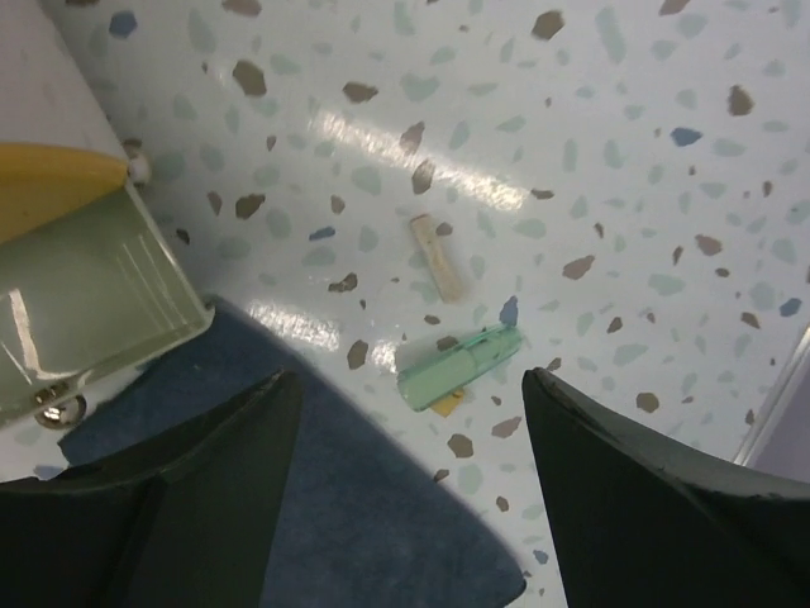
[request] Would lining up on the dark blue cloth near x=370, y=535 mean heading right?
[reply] No
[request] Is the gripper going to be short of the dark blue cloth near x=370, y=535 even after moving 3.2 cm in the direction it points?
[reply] No
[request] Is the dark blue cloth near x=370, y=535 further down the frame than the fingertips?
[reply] Yes
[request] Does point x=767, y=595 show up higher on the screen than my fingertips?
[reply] No
